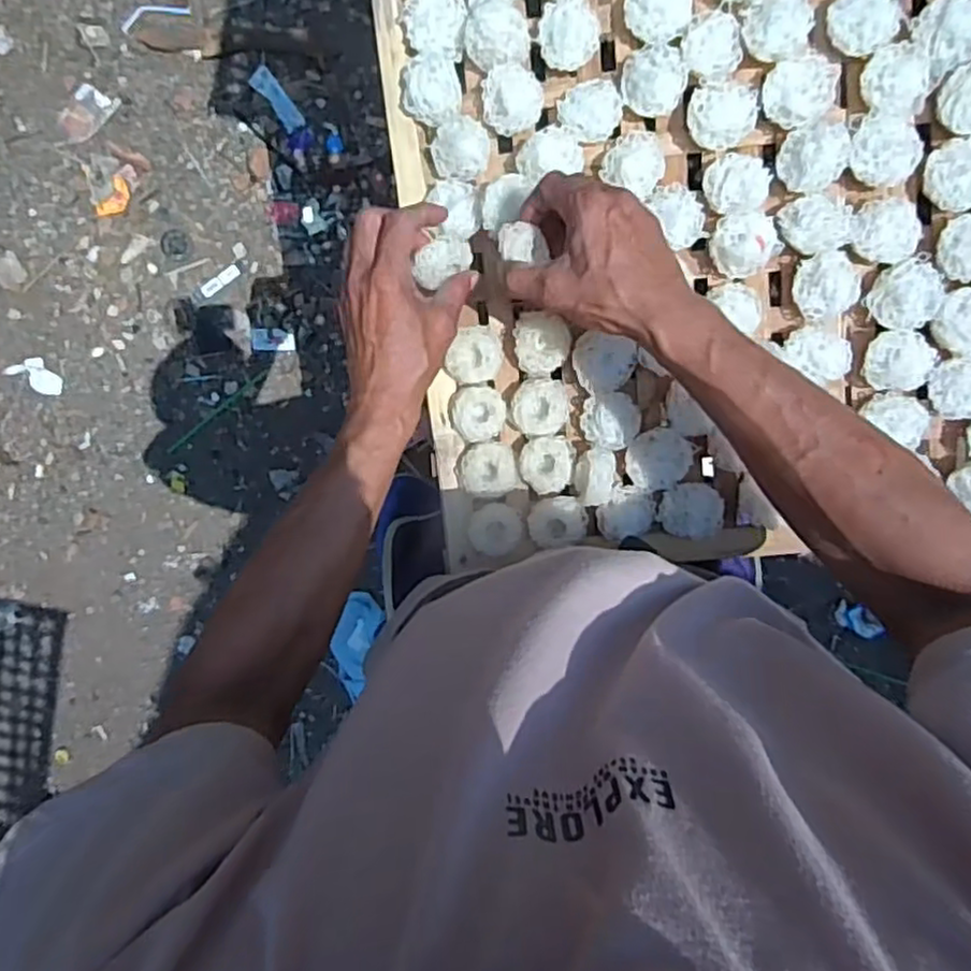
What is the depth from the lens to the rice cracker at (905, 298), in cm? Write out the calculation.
Opposite edges: (867, 293), (945, 293)
Physical size across the line of sight ≈ 5.7 cm
Size in pixels = 945 - 867 = 78 px
Focal length ≈ 740 px
Distance = focal length × physical size / size in pixels = 740 × 5.7 / 78 = 54.1 cm
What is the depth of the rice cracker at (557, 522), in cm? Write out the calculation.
Opposite edges: (526, 521), (589, 521)
Physical size across the line of sight ≈ 5.1 cm
Size in pixels = 589 - 526 = 63 px
Distance = focal length × physical size / size in pixels = 740 × 5.1 / 63 = 59.9 cm
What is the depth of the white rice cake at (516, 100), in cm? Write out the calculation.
Opposite edges: (512, 63), (512, 137)
Physical size across the line of sight ≈ 5.6 cm
Size in pixels = 137 - 63 = 74 px
Distance = focal length × physical size / size in pixels = 740 × 5.6 / 74 = 56.0 cm
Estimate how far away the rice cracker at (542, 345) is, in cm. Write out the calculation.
Opposite edges: (542, 312), (542, 377)
Physical size across the line of sight ≈ 5.2 cm
Size in pixels = 377 - 312 = 65 px
Distance = focal length × physical size / size in pixels = 740 × 5.2 / 65 = 59.2 cm
